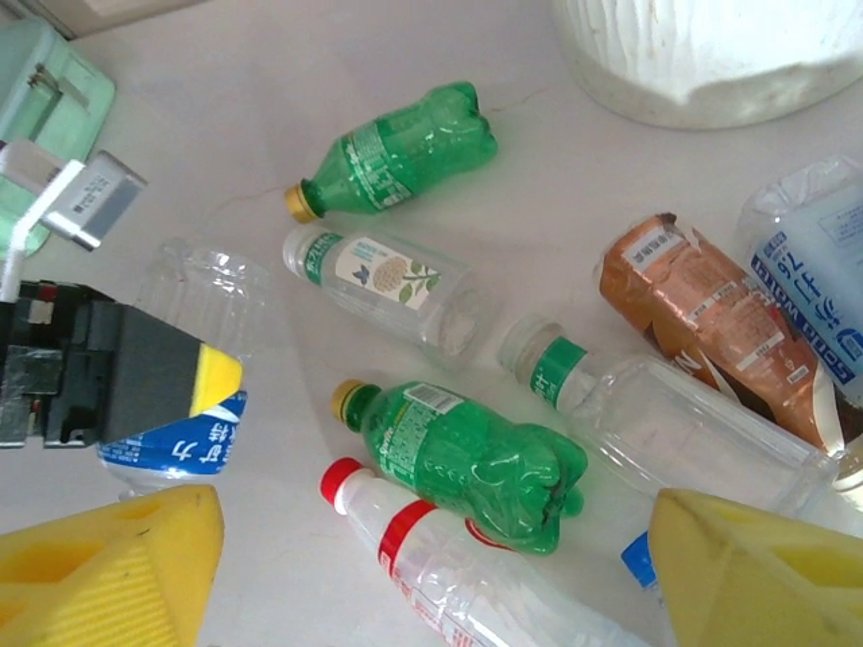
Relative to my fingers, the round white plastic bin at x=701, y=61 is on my right.
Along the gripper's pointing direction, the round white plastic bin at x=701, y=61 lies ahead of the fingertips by 24.6cm.
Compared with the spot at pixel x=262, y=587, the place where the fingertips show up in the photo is higher.
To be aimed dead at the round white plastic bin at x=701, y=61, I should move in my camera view up.
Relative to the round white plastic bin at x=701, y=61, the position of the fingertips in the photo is lower.
